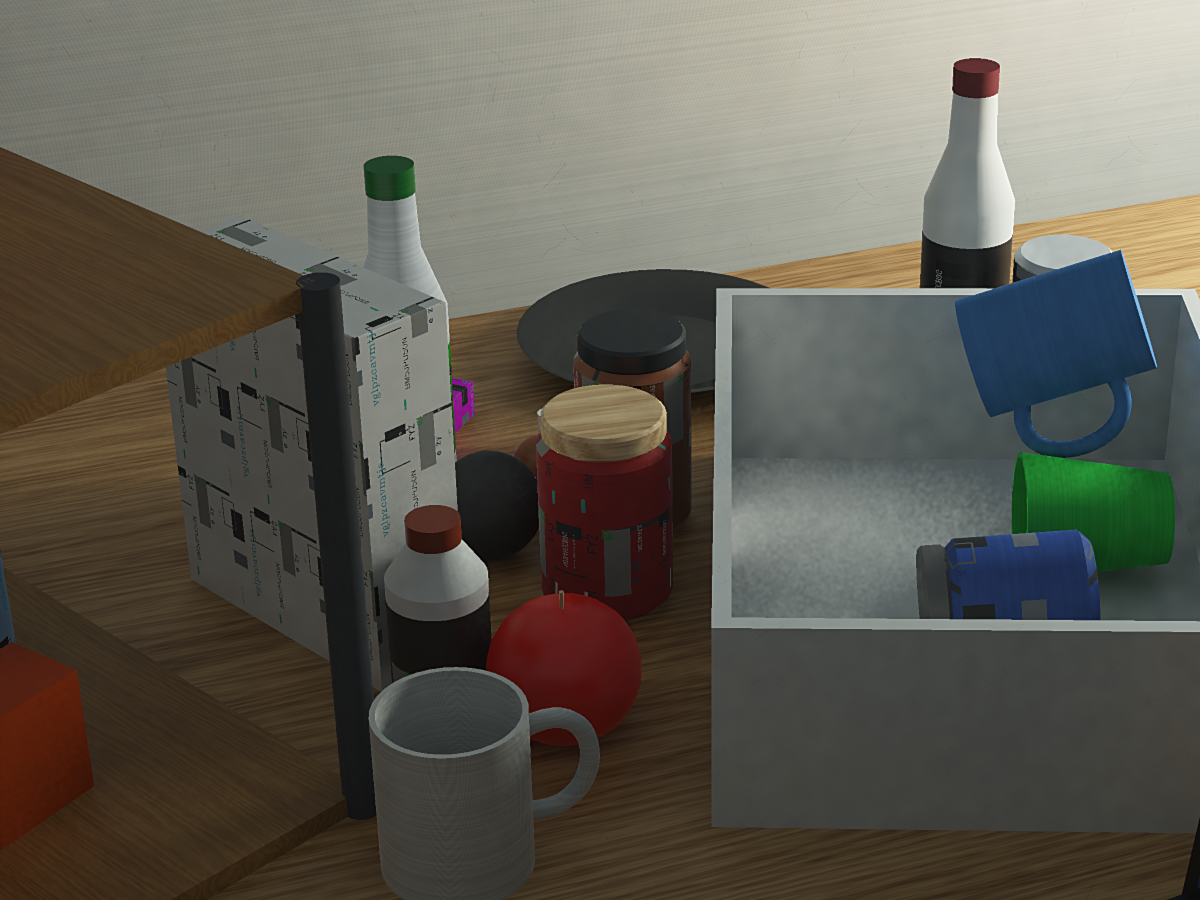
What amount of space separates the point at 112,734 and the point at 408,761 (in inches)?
9.08

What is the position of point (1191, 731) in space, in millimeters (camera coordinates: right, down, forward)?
(291, 138, 1159)

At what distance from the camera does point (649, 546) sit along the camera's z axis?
135.3 cm

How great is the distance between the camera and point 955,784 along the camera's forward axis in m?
1.181

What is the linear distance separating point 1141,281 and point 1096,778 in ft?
2.271

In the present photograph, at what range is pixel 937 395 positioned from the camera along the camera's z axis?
59.59 inches

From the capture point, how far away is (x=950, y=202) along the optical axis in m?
1.548

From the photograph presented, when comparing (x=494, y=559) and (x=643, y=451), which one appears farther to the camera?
(x=494, y=559)

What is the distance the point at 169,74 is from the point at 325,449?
2.326 ft

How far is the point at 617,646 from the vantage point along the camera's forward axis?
48.67 inches

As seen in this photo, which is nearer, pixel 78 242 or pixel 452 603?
pixel 78 242

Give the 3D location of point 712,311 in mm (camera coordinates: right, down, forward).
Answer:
(83, -102, 1734)

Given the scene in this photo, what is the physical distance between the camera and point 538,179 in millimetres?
1875

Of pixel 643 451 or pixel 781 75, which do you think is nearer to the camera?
pixel 643 451

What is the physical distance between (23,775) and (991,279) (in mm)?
729

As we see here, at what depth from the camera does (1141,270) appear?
5.905 feet

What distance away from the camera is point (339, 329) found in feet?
3.566
